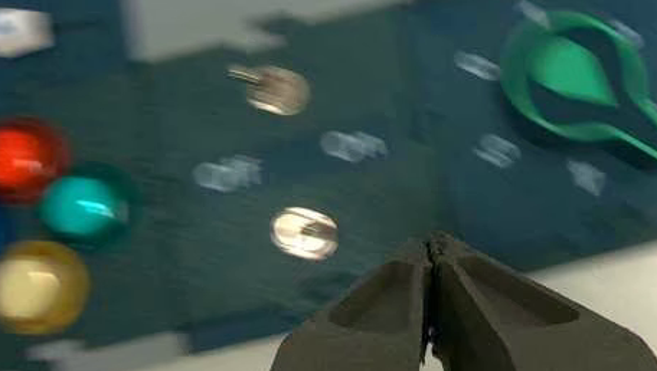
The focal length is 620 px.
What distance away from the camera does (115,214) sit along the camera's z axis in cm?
22.9

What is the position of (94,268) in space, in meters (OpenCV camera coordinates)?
(-0.084, 0.030, 0.235)

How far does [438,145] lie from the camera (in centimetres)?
21.8

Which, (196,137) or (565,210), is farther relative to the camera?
(196,137)

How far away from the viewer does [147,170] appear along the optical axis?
9.25 inches

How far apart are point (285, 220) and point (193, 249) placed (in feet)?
0.12

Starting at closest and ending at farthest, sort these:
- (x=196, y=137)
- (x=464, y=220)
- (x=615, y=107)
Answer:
(x=615, y=107) < (x=464, y=220) < (x=196, y=137)

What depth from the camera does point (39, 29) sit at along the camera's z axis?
0.24 metres

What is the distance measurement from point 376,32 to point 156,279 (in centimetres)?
12.1

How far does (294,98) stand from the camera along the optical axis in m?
0.23

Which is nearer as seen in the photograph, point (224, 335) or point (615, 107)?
point (615, 107)

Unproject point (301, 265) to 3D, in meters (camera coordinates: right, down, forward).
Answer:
(-0.009, 0.028, 0.221)

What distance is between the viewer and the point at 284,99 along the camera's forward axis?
22.9cm

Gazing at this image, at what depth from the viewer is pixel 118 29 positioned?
0.802ft

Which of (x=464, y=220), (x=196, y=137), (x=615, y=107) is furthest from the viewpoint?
(x=196, y=137)

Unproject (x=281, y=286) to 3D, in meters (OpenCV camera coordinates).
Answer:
(-0.016, 0.035, 0.222)

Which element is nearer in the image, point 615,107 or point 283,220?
point 615,107

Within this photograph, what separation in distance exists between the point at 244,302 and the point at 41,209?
0.09 m

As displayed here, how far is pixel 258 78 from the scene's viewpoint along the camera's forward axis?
232 millimetres

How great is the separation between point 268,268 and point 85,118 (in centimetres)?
9.1

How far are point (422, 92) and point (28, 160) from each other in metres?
0.15

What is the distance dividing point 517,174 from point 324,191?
0.07 meters

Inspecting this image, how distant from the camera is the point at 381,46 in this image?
0.23 meters
